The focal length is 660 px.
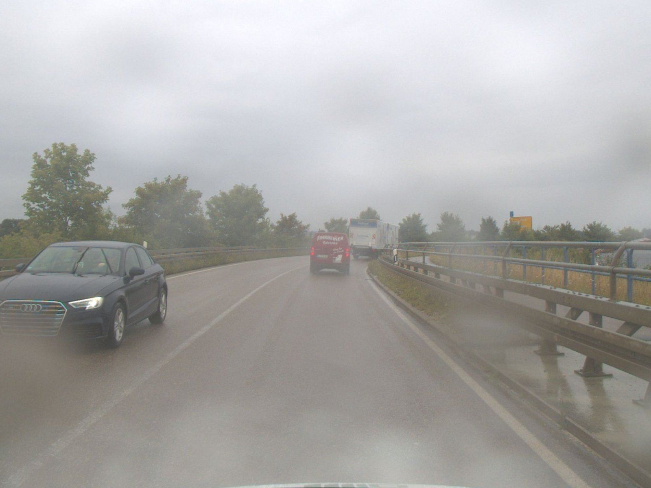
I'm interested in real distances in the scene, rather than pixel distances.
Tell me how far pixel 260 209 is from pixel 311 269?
90.5ft

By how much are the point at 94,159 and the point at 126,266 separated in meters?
19.3

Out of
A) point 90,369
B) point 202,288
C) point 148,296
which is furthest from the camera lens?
point 202,288

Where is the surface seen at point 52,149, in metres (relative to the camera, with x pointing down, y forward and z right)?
(-3.85, 27.83, -11.59)

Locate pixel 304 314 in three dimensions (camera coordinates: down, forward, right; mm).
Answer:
(1466, 14380, -472)

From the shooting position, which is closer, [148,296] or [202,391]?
[202,391]

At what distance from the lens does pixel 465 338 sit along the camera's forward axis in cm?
1006

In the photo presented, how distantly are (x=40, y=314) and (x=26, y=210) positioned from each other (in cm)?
2098

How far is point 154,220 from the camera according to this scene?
1621 inches

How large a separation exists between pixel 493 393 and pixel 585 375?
1155 millimetres

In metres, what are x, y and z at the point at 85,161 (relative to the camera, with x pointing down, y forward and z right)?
(-3.47, 28.85, -10.59)

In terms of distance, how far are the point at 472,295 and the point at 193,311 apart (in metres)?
6.09

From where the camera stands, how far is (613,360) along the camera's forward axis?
616cm

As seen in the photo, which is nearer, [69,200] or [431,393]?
[431,393]

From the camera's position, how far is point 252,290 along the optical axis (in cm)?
2091

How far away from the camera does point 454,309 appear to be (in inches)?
530

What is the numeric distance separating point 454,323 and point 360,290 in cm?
1085

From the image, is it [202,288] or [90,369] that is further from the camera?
[202,288]

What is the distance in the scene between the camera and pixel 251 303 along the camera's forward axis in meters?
16.6

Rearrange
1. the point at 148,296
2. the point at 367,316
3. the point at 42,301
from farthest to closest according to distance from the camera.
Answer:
the point at 367,316 > the point at 148,296 > the point at 42,301

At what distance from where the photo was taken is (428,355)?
9.38 meters

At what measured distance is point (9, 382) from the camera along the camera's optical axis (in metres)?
7.10

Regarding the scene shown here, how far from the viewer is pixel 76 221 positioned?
29746mm
